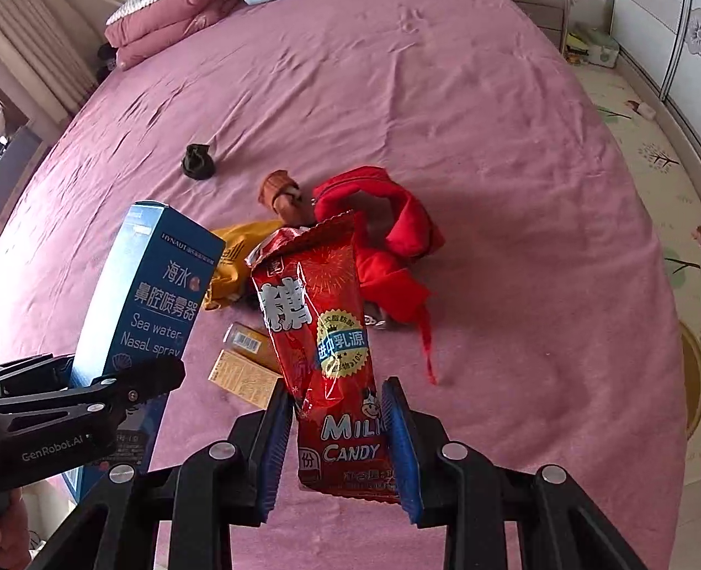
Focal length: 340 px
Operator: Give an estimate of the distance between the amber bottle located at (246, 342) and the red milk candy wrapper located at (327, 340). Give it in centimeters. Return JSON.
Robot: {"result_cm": 23.6}
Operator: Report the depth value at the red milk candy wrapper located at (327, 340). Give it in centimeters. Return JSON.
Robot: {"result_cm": 11.3}
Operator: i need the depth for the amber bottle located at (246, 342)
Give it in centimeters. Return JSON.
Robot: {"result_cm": 32.4}
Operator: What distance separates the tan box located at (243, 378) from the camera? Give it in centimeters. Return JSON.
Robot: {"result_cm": 30.1}
